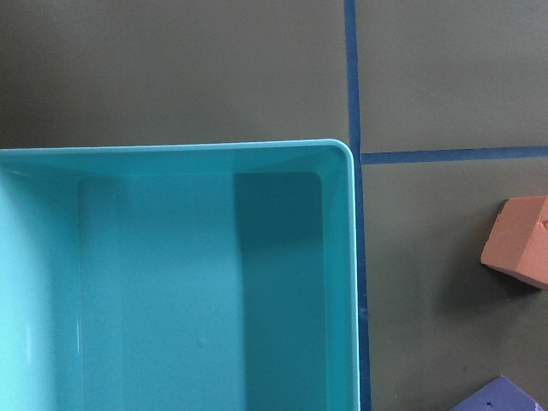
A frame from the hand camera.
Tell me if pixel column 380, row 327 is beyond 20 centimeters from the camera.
yep

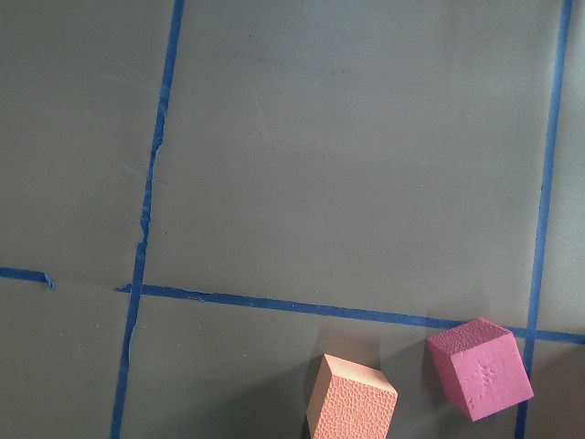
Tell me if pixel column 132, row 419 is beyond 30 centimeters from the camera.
yep

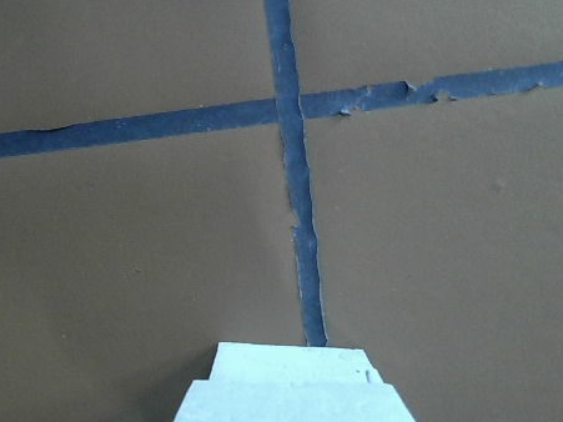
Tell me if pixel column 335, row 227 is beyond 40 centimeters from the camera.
nope

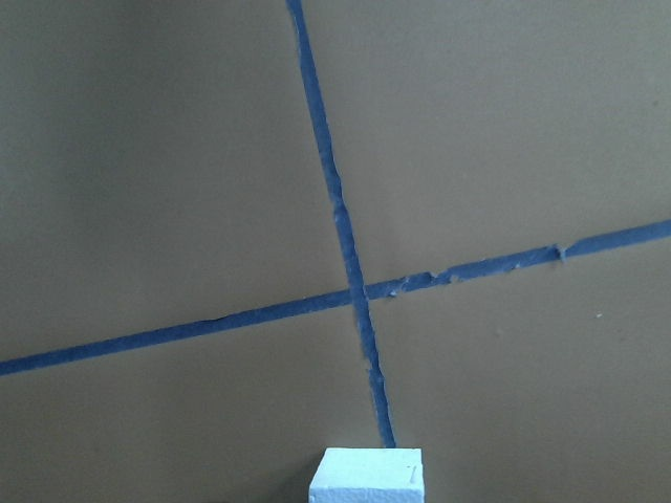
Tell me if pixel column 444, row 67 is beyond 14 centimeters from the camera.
yep

